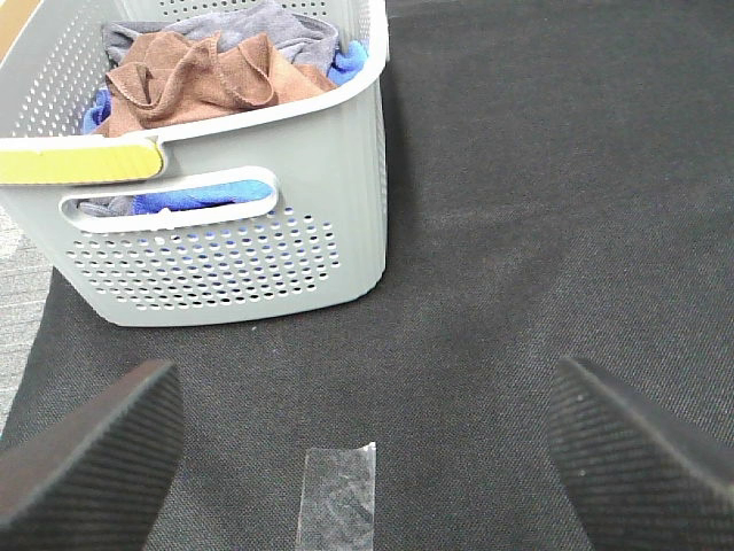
1. Along the viewing direction, how far away is the surface at [663, 472]?
81 millimetres.
2. How much farther into the scene does the surface at [452, 130] lie than the surface at [39, 210]?
228 millimetres.
3. In this image, is the surface at [528, 483] over 500 millimetres away from the camera? Return a boolean.
False
4. Judging by depth only, is the surface at [241, 152] nearer to the viewer than the surface at [694, 119]? Return a boolean.
True
5. Less than 160 millimetres between the lens and the surface at [76, 285]? Return a boolean.
False
